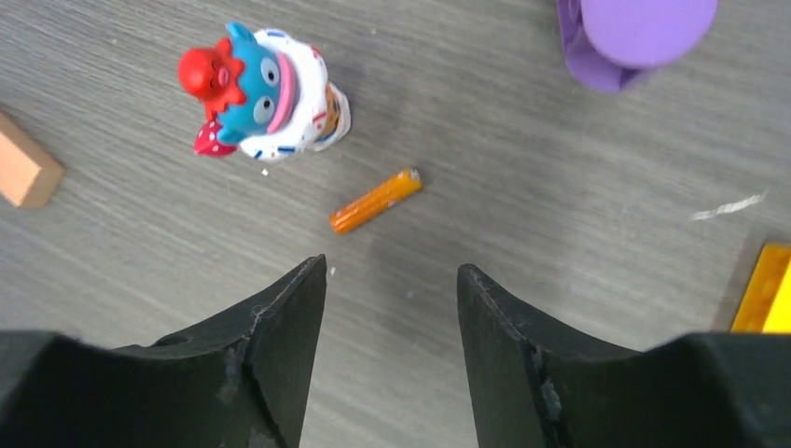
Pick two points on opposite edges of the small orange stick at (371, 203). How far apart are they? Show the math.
True size ≈ 4.3 cm
Opposite edges: (332, 227), (419, 175)
Apparent size = √((419 − 332)² + (227 − 175)²) = 101 px
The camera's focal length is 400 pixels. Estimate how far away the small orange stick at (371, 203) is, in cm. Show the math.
Depth = focal length × true size / apparent size = 400 × 4.3 / 101 = 17.0 cm
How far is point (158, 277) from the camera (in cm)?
20.1
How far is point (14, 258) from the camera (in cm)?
21.8
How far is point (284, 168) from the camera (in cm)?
18.5
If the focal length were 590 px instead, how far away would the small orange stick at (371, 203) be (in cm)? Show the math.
Depth = focal length × true size / apparent size = 590 × 4.3 / 101 = 25.1 cm
